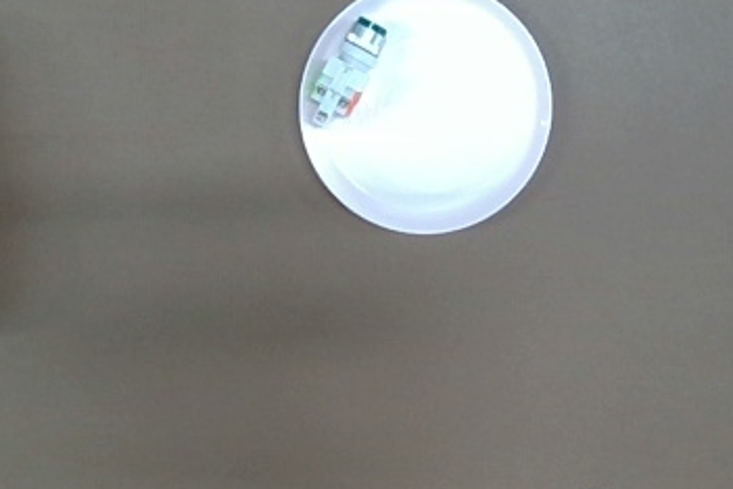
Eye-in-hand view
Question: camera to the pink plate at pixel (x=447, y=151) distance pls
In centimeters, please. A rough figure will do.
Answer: 61 cm

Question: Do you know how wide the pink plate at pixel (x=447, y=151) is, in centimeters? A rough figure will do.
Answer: 19 cm

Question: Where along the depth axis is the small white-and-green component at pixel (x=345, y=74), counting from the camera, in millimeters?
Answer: 578 mm

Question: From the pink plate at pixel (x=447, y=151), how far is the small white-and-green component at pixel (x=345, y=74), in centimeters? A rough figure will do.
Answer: 10 cm

